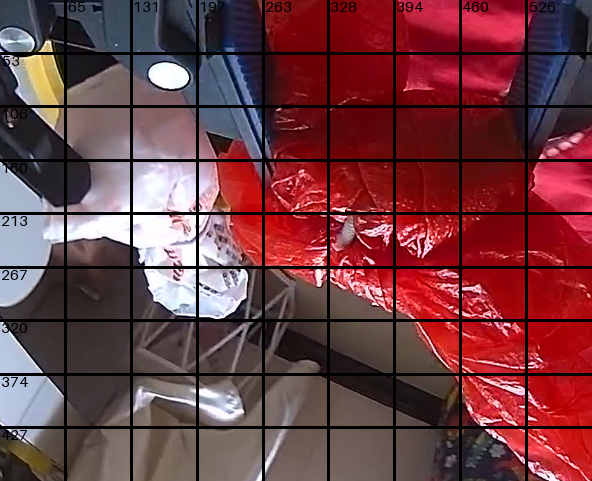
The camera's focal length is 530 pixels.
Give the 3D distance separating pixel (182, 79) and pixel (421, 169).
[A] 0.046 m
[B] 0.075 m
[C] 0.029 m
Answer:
A
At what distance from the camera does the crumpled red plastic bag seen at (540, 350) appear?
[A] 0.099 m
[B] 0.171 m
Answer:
A
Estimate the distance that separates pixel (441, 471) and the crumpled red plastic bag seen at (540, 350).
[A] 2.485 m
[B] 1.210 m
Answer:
B
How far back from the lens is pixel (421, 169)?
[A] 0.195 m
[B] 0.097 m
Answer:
B
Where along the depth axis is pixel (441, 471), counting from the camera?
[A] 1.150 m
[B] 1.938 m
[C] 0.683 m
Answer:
A
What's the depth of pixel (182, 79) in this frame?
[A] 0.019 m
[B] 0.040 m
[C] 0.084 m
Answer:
C
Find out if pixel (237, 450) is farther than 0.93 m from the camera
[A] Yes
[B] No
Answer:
A
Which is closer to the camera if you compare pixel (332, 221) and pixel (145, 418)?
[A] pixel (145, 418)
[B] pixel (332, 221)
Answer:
B
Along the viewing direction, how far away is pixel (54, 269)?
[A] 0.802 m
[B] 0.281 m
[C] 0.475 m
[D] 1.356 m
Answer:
D
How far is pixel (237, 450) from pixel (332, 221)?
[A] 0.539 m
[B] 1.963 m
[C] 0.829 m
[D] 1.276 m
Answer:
D
